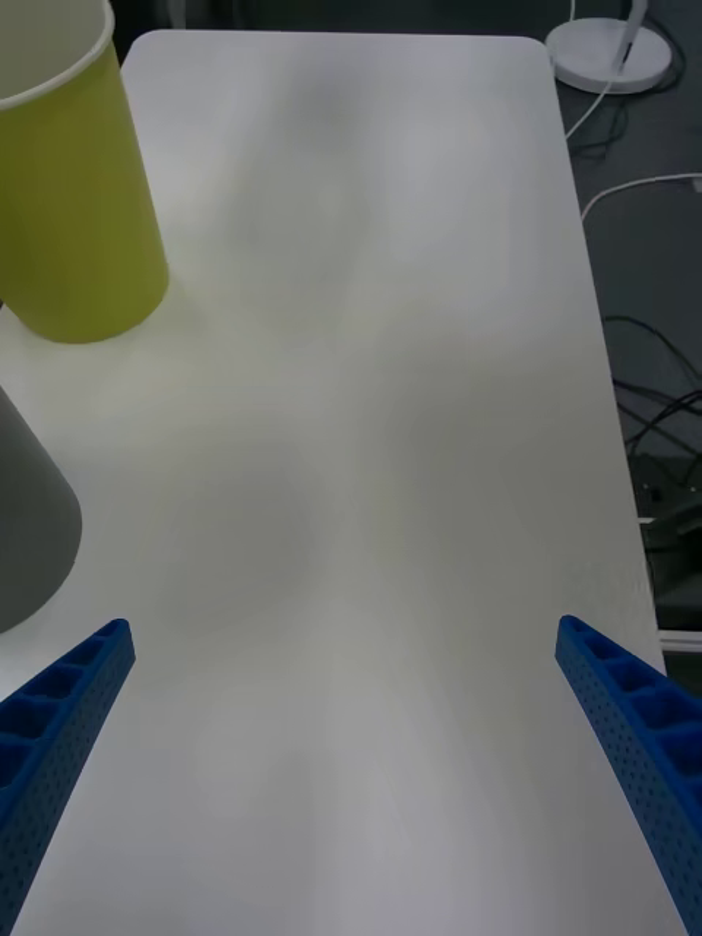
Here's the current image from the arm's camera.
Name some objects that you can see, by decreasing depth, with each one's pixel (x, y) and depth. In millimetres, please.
white lamp base: [582, 51], 2089 mm
black cable: [651, 394], 1434 mm
yellow-green paper cup: [82, 259], 476 mm
gray cup: [40, 512], 393 mm

